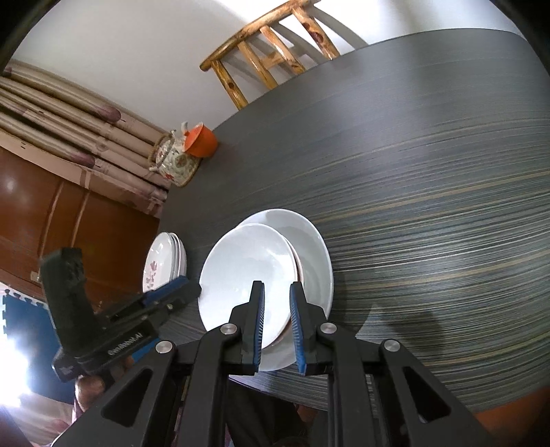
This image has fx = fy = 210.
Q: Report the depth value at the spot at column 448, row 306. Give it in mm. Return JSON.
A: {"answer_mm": 123}
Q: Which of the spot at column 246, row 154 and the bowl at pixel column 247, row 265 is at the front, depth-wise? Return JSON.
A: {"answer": "bowl at pixel column 247, row 265"}
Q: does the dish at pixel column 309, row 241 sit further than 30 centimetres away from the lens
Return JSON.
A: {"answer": false}
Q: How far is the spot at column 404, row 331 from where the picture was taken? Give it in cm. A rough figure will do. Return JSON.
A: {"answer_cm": 14}
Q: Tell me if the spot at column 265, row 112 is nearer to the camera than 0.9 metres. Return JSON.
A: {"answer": true}
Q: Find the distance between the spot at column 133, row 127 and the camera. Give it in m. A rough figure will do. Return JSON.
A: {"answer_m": 0.74}
